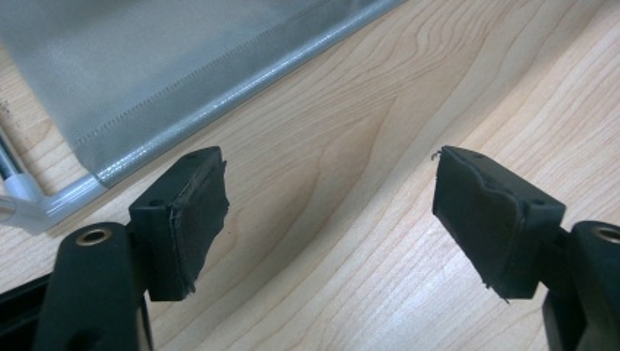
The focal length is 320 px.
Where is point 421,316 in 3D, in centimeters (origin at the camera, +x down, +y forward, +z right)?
(6.8, 15.3, 5.4)

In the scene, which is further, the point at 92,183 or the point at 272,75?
the point at 272,75

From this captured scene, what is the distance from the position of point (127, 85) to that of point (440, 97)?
0.573ft

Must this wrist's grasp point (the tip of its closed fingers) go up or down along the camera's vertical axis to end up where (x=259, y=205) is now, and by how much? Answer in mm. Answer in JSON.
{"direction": "down", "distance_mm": 20}

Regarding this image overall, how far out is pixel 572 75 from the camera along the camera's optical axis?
20.0 cm

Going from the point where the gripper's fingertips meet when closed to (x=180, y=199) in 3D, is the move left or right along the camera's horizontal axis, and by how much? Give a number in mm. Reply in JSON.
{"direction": "left", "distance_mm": 36}

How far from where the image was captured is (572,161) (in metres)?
0.184

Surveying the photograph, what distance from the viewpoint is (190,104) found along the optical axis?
16.4cm

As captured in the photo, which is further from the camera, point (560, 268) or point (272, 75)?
point (272, 75)

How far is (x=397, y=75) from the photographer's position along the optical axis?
187 millimetres

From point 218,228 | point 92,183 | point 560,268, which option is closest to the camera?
point 560,268

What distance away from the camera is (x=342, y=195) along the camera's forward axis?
165 millimetres

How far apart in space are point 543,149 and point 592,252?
0.150 meters

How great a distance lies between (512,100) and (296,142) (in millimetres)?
135

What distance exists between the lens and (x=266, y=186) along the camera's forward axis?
0.533 feet

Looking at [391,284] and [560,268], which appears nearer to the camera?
[560,268]

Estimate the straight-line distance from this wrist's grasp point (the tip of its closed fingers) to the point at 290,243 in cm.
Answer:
6.4

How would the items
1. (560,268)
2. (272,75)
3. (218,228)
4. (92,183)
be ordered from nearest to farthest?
1. (560,268)
2. (218,228)
3. (92,183)
4. (272,75)

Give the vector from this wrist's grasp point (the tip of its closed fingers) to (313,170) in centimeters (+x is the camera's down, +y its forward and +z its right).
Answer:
(0.2, 5.9, -0.3)

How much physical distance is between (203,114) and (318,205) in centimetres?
7.4

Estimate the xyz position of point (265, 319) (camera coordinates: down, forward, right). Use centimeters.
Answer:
(6.7, 14.7, -2.1)

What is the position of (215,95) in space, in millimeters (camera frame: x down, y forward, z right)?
(-42, 166, -49)

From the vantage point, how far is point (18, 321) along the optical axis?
0.061 m

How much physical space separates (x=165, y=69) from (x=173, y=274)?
134 millimetres

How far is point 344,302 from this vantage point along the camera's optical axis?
152 millimetres

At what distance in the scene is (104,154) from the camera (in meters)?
0.152
